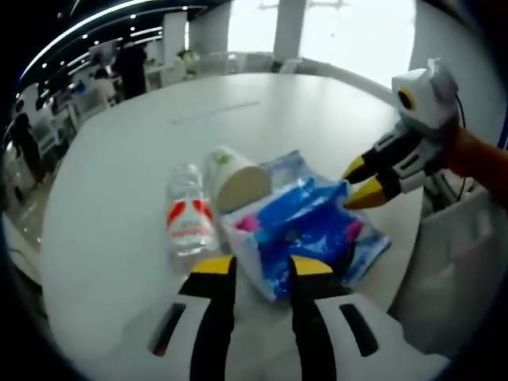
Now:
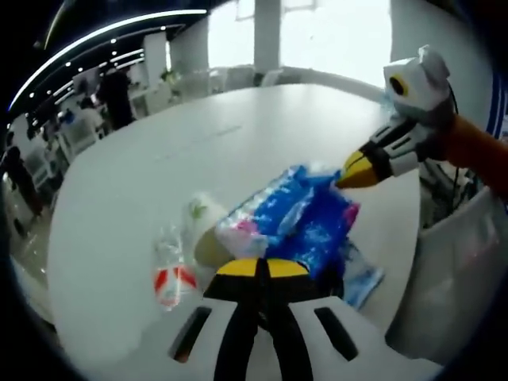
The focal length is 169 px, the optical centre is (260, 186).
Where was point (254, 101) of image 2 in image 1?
[270, 85]
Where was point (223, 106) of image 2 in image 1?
[239, 85]
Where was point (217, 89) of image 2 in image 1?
[233, 71]
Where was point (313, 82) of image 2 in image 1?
[330, 76]
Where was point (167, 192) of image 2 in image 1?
[186, 150]
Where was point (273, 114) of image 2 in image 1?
[290, 98]
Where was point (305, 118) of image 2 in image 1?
[321, 106]
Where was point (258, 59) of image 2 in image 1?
[278, 47]
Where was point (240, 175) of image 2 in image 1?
[258, 142]
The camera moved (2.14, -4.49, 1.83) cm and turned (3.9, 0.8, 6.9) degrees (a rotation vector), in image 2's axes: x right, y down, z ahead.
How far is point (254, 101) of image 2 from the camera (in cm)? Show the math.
Match in image 1: (270, 85)
Lens distortion: too large to triangulate
Estimated depth ≈ 80.4 cm
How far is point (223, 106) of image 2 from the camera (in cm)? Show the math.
Match in image 1: (239, 85)
Lens distortion: too large to triangulate
Estimated depth ≈ 73.5 cm
